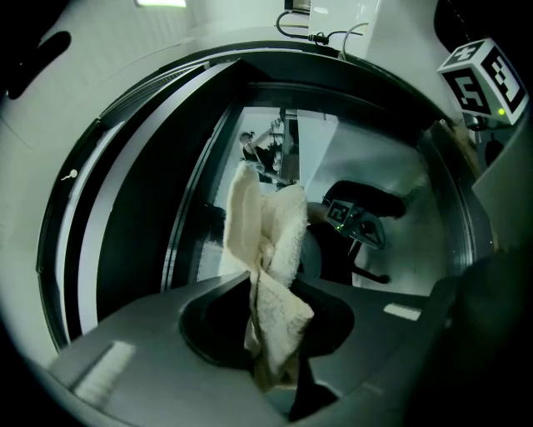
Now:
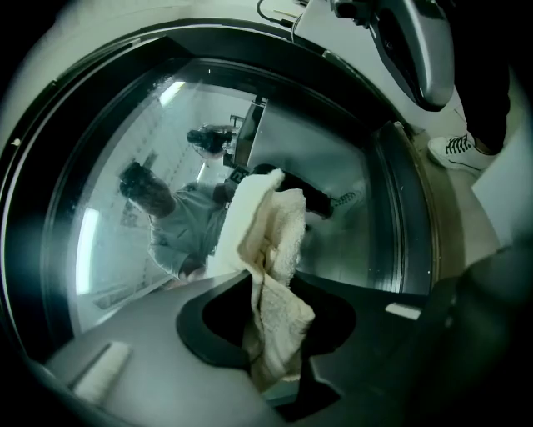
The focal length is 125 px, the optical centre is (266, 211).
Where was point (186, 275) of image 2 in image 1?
hidden
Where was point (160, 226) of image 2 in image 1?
hidden
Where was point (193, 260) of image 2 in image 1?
hidden
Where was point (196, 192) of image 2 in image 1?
hidden
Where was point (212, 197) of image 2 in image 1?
hidden
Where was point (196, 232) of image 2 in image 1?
hidden
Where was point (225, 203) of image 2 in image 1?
hidden
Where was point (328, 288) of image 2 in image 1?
on the gripper
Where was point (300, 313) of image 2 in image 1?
on the gripper
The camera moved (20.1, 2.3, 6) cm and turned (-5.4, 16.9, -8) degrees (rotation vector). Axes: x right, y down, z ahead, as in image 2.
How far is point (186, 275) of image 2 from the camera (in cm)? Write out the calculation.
Same point in image 1: hidden, so can't triangulate
Depth ~ 44.4 cm
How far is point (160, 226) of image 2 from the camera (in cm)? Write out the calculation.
Same point in image 1: hidden, so can't triangulate
Depth ~ 50.7 cm
